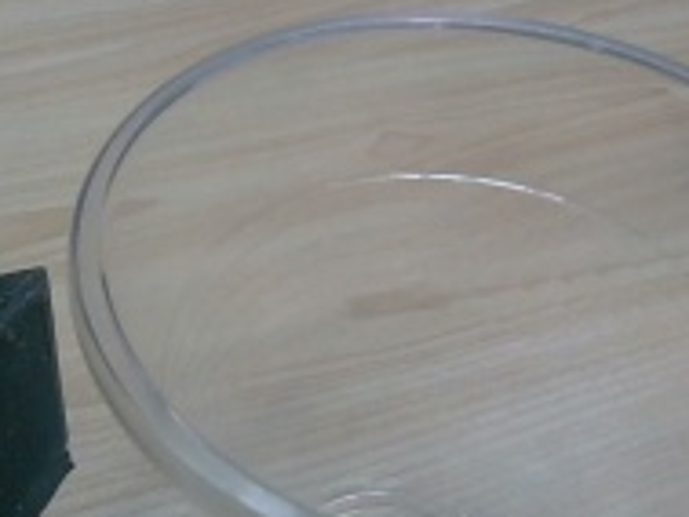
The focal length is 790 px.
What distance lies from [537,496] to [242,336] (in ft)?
0.233

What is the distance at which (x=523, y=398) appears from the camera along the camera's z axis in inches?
6.65

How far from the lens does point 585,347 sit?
7.12 inches

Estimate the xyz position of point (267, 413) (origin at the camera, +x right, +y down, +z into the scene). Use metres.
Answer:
(-0.016, 0.032, 0.162)

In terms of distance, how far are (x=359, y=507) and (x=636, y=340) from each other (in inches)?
3.12

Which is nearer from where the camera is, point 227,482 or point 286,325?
point 227,482

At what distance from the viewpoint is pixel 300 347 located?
6.92 inches

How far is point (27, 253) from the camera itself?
0.192m

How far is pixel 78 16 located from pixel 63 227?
0.112 m

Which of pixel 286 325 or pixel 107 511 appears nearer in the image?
pixel 107 511

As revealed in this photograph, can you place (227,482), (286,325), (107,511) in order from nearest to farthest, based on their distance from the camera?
(227,482), (107,511), (286,325)

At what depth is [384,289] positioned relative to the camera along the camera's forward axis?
0.626 ft

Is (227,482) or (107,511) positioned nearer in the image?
(227,482)

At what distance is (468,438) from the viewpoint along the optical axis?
16.1 centimetres

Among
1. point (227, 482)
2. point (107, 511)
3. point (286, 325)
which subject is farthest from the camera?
point (286, 325)

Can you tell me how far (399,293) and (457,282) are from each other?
0.050 ft

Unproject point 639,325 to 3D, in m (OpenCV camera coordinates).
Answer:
(0.070, 0.016, 0.186)

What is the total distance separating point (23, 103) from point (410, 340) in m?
0.141

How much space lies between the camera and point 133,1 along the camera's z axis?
29.0 cm

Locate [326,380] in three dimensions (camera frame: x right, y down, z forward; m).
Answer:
(-0.004, 0.026, 0.169)

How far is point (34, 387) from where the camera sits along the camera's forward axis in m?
0.082

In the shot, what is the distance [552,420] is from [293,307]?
0.063m

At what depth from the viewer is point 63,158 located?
22.0 cm
